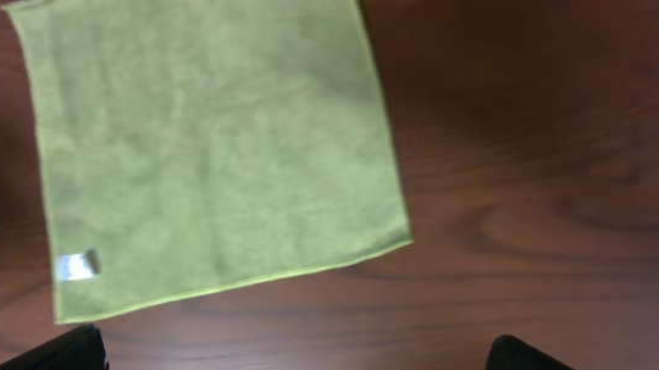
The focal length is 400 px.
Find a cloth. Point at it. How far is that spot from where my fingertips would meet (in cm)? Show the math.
Where the fingertips would meet: at (293, 363), depth ~ 9.5 cm
Cloth: at (217, 164), depth ~ 33.5 cm
Forward = object depth - fingertip depth = 33.5 - 9.5 = 24.0 cm
Right of the fingertips ~ -6.4 cm
Down from the fingertips ~ -8.0 cm
Distance = sqrt(forward**2 + right**2 + down**2) = sqrt(24.0**2 + (-6.4)**2 + (-8.0)**2) = 26.1 cm
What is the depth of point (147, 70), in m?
0.35
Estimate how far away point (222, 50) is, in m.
0.34
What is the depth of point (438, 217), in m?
0.32
